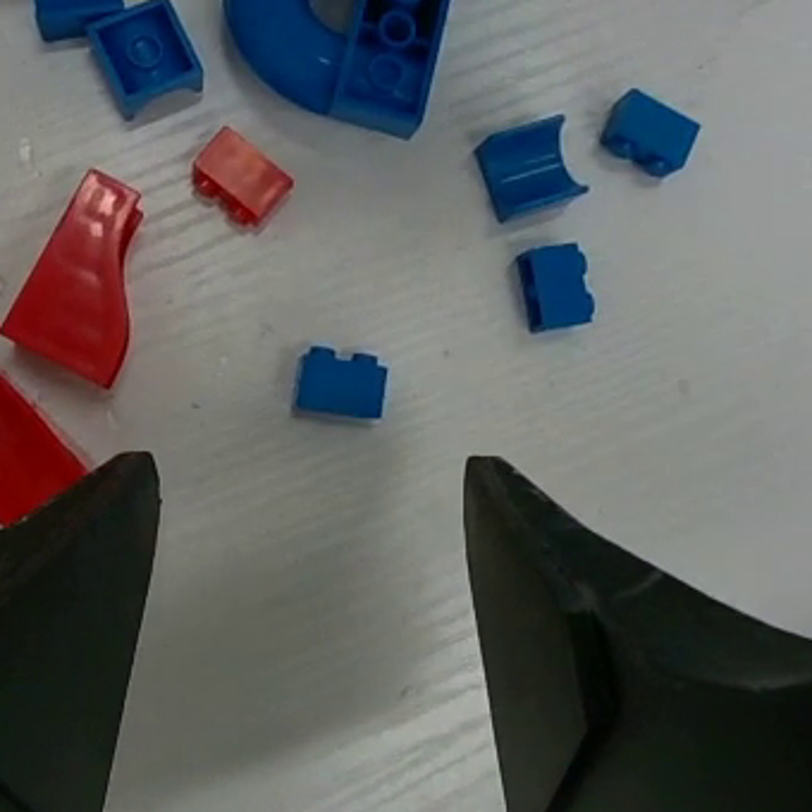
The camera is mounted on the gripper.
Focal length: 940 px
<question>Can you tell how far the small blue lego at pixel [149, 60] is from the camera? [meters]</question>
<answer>0.165 meters or so.</answer>
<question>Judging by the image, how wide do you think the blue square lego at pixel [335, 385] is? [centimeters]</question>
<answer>That'd be about 1.1 centimeters.</answer>
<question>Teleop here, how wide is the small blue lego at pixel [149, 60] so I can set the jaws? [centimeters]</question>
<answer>The small blue lego at pixel [149, 60]: about 1.6 centimeters.</answer>
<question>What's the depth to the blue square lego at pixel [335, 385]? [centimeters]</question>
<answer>Estimated at 17.0 centimeters.</answer>
